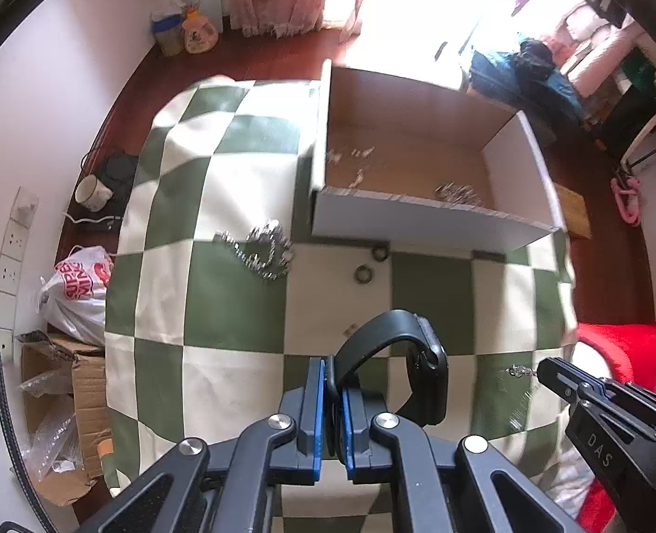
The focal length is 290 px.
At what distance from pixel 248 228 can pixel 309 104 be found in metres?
0.181

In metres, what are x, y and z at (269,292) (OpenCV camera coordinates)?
(-0.041, 0.018, 0.199)

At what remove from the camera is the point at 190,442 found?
62 mm

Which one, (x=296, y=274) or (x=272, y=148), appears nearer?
(x=296, y=274)

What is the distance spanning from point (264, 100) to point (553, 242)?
37.6cm

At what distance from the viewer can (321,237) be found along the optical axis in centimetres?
21.3

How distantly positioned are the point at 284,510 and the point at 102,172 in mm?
1011

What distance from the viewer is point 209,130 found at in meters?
0.249

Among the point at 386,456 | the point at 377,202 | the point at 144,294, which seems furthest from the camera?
the point at 144,294

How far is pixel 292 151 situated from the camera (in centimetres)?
23.3

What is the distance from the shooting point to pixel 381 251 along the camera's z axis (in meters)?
0.215

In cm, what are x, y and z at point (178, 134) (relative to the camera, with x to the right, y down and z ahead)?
(-15.9, -14.5, 25.3)

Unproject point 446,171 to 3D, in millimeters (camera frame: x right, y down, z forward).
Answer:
(109, -89, 240)

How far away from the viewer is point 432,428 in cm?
18.5

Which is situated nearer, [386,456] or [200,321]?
[386,456]

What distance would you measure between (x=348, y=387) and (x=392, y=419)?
0.074 feet

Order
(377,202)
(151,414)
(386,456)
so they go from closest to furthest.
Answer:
1. (386,456)
2. (377,202)
3. (151,414)

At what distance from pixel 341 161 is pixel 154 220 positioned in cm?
17.8

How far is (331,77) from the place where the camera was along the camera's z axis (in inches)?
7.47

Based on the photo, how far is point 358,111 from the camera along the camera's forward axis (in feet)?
0.738

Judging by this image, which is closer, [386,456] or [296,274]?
[386,456]

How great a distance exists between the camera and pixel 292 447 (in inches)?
2.66

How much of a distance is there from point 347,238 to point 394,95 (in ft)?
0.423
